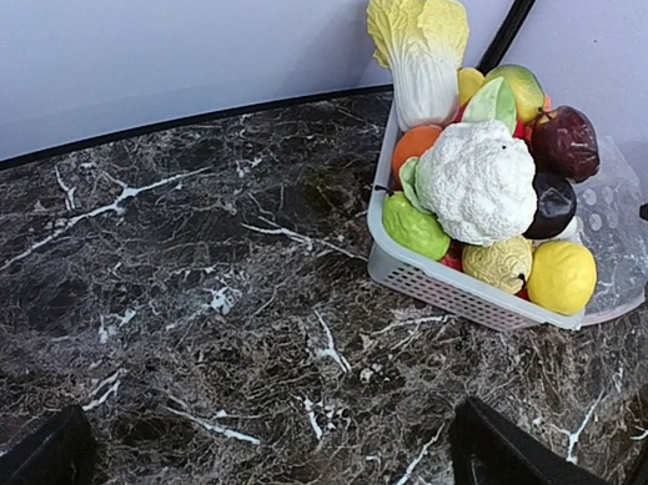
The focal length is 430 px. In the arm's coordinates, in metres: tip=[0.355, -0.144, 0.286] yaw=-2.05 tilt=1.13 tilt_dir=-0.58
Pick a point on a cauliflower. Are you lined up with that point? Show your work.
Cauliflower: at (472, 178)
Where the gripper would land if it went straight down: (203, 483)
Offset right in the image: about 0.183 m
Offset up in the image: about 0.197 m
Image right, in the arm's axes = (cos(yaw), sin(yaw)) = (cos(-2.05), sin(-2.05)) = (-0.461, -0.887)
Image up, in the arm's axes = (-sin(yaw), cos(yaw)) = (0.887, -0.461)
Move = offset right * image right + offset up * image up = 0.183 * (-0.461, -0.887) + 0.197 * (0.887, -0.461) = (0.090, -0.253) m
Target = tip + move = (0.355, -0.144) + (0.090, -0.253) = (0.445, -0.397) m
Distance to move = sqrt(0.090^2 + (-0.253)^2) = 0.269 m
Lined up (within 0.02 m)? 0.269 >= 0.02, so no
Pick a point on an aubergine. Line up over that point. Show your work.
Aubergine: at (556, 210)
Where the gripper would land if it went straight down: (203, 483)
Offset right in the image: about 0.309 m
Offset up in the image: about 0.203 m
Image right, in the arm's axes = (cos(yaw), sin(yaw)) = (cos(-2.05), sin(-2.05)) = (-0.461, -0.887)
Image up, in the arm's axes = (-sin(yaw), cos(yaw)) = (0.887, -0.461)
Move = offset right * image right + offset up * image up = 0.309 * (-0.461, -0.887) + 0.203 * (0.887, -0.461) = (0.038, -0.368) m
Target = tip + move = (0.355, -0.144) + (0.038, -0.368) = (0.393, -0.512) m
Distance to move = sqrt(0.038^2 + (-0.368)^2) = 0.370 m
Lined up before the move (within 0.02 m)? 0.370 >= 0.02, so no
